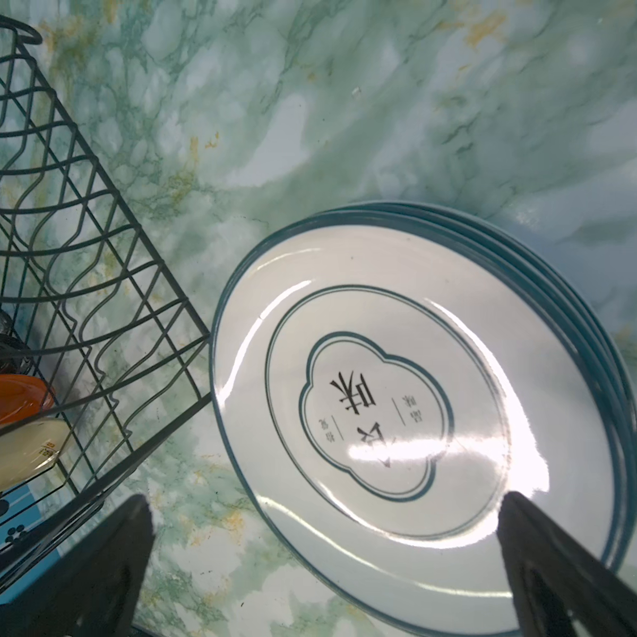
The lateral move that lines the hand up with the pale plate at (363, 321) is 0.019 metres right.
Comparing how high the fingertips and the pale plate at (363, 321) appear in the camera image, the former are lower.
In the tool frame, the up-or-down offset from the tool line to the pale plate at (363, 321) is 0.016 metres up.
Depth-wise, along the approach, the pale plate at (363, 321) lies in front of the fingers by 0.069 metres.
